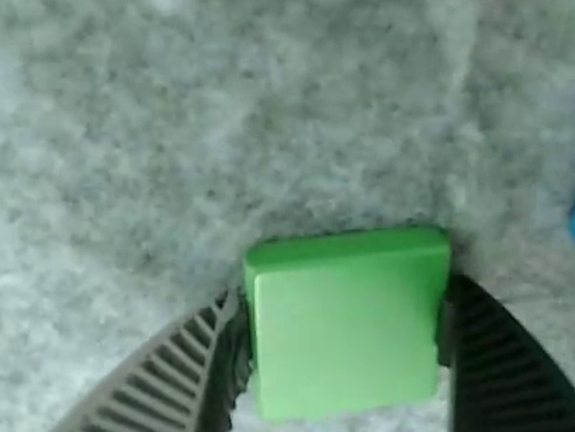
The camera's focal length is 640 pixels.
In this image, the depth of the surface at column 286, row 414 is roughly 127 millimeters.
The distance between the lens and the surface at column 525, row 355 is 100 millimeters.
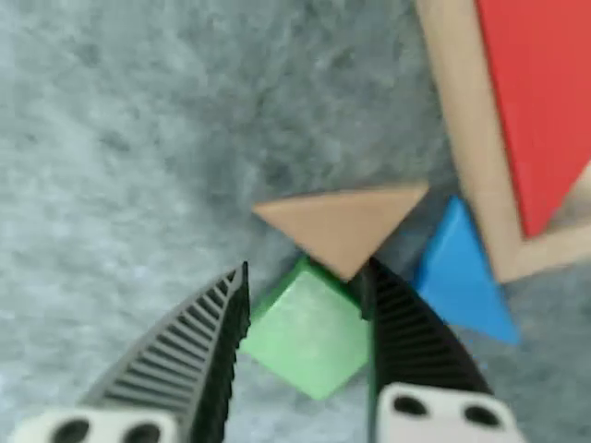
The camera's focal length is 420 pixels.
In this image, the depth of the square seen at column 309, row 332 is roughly 123 millimeters.
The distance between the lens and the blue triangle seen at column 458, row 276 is 117 millimeters.
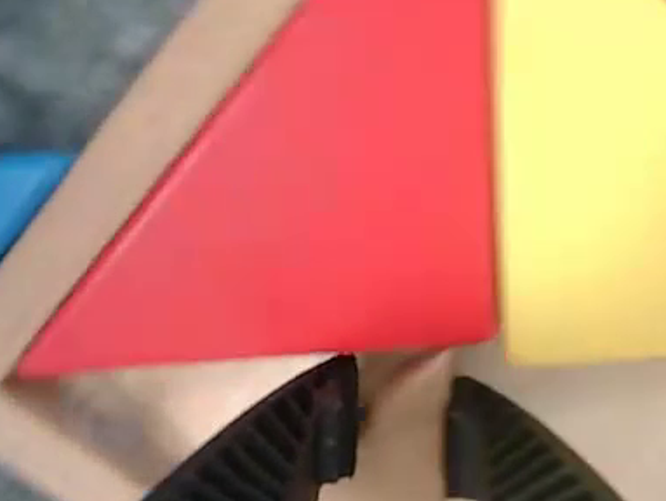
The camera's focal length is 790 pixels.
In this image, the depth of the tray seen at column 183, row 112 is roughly 113 millimeters.
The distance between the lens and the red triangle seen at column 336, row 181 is 113 millimeters.
